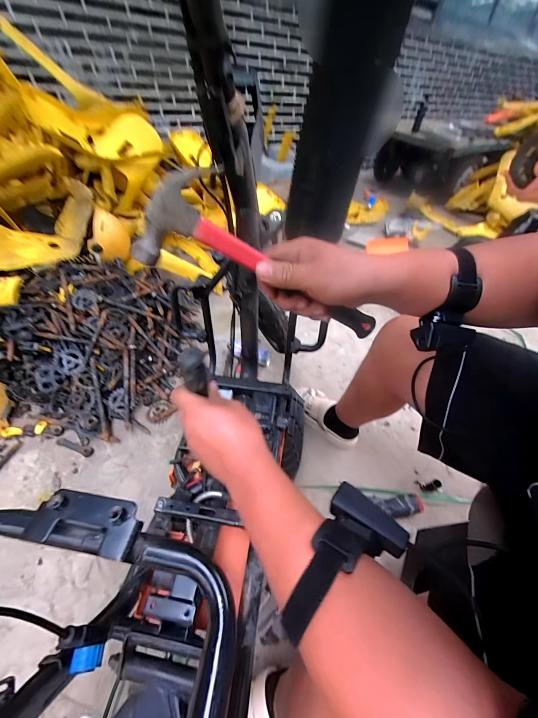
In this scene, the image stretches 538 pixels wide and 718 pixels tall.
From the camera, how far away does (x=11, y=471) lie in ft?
2.652

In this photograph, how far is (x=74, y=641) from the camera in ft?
0.974

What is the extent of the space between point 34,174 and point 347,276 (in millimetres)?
1739

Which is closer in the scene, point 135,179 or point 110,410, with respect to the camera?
point 110,410

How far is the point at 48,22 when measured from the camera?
1.598 m

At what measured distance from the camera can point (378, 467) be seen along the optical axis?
0.886m

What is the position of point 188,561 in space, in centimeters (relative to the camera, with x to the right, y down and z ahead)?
(-5.2, 13.2, 18.5)

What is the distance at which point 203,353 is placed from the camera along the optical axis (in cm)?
106.2

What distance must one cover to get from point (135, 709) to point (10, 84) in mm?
2115

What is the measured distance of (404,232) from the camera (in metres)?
2.465

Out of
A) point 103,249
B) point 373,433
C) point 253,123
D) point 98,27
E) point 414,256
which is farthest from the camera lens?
point 98,27

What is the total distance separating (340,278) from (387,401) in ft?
1.307

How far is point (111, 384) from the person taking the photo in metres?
0.947

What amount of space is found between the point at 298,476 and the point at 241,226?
2.174 ft

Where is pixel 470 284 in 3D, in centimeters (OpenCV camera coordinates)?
(21.5, -7.9, 30.5)

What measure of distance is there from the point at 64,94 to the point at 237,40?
93.54 inches

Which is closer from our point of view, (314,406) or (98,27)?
(314,406)

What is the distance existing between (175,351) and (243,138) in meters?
0.829

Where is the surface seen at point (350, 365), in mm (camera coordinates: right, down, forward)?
(335, 25, 1164)

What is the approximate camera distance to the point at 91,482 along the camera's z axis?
784mm

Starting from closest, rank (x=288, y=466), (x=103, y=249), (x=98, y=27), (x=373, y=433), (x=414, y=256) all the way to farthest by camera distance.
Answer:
(x=414, y=256), (x=288, y=466), (x=373, y=433), (x=103, y=249), (x=98, y=27)

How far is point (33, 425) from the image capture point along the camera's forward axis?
89.7cm

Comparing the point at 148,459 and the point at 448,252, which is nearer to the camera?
the point at 448,252
